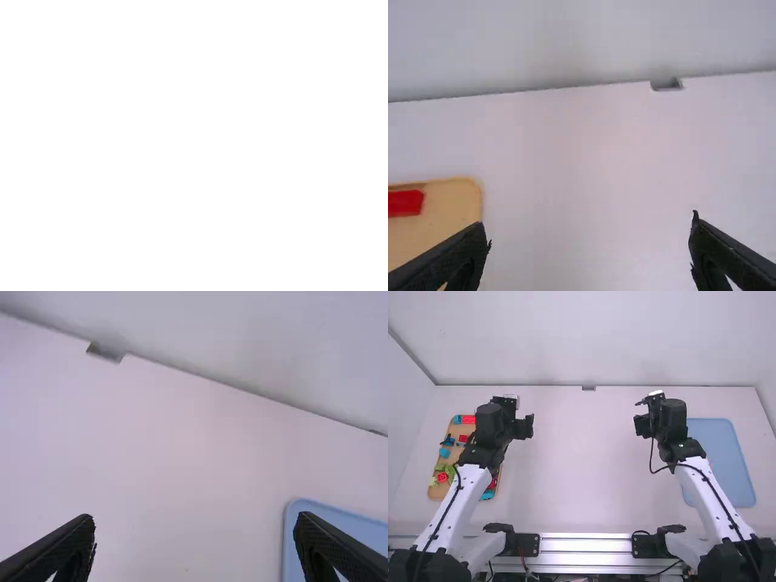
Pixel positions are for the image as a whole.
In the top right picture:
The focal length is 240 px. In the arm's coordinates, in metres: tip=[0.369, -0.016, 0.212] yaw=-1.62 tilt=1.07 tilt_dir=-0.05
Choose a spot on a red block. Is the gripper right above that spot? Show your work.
Red block: at (404, 203)
Spot straight below the gripper: (587, 288)
Error right in the image ≈ -0.251 m
Error up in the image ≈ 0.098 m
Image right, in the arm's axes = (cos(yaw), sin(yaw)) = (cos(-1.62), sin(-1.62)) = (-0.049, -0.999)
Image up, in the arm's axes = (-sin(yaw), cos(yaw)) = (0.999, -0.049)
Move = error right × image right + error up × image up = -0.251 × (-0.049, -0.999) + 0.098 × (0.999, -0.049) = (0.110, 0.246) m
Goal = tip + move = (0.369, -0.016) + (0.110, 0.246) = (0.479, 0.230) m
Distance to move = √(0.110² + 0.246²) = 0.269 m
Lined up (within 0.02 m)? 0.269 ≥ 0.02, so no
